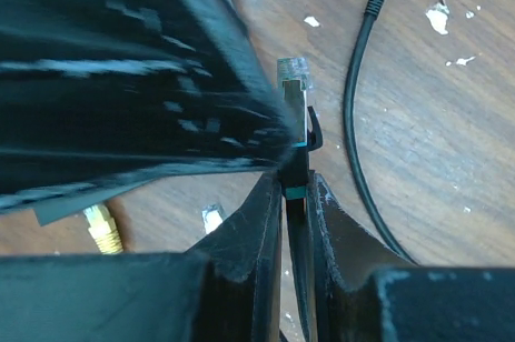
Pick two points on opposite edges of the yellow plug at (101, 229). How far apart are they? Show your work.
True size ≈ 1.6 cm
Endpoints: (90, 234), (116, 225)
Size in the image = √((116 − 90)² + (234 − 225)²) = 28 px
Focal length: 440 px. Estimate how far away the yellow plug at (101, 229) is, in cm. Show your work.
Depth = focal length × true size / size in the image = 440 × 1.6 / 28 = 25.1 cm
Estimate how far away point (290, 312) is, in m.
0.28
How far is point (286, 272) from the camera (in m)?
0.28
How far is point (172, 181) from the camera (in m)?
0.28
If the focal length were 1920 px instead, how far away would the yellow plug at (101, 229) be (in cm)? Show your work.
Depth = focal length × true size / size in the image = 1920 × 1.6 / 28 = 109.7 cm
